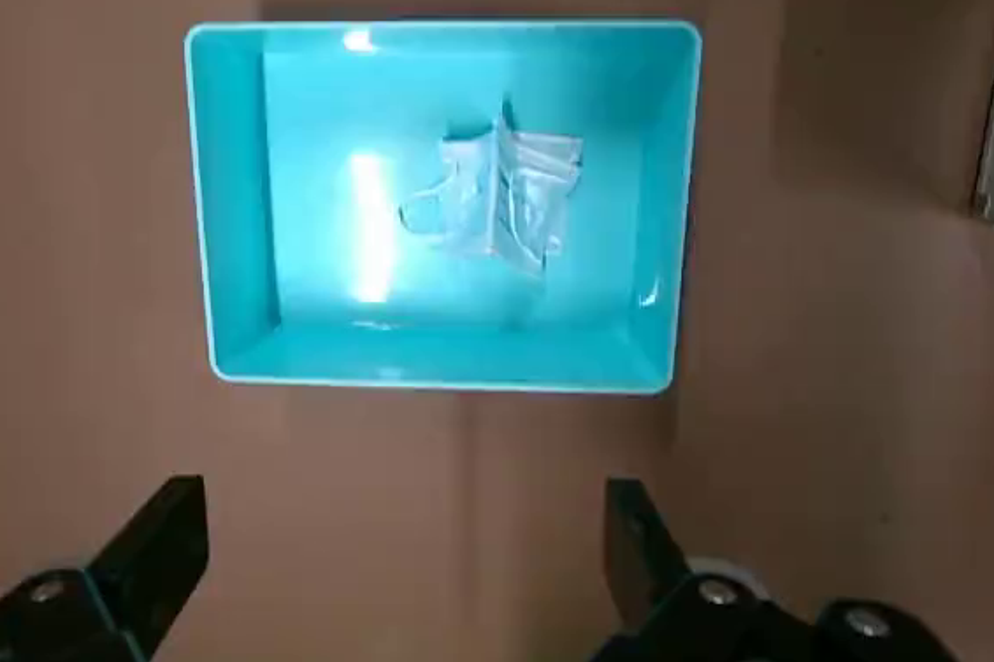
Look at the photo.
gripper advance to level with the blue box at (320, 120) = 39.4cm
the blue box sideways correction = left by 9.6cm
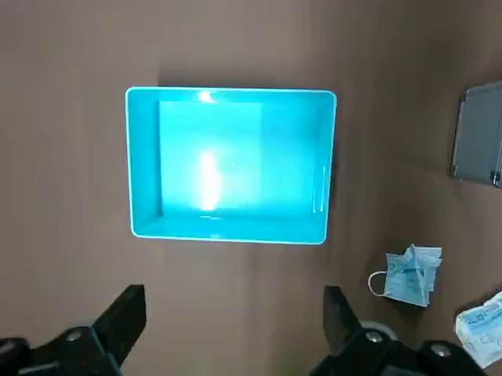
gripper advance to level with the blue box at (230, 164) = 42.8cm
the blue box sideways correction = left by 3.9cm
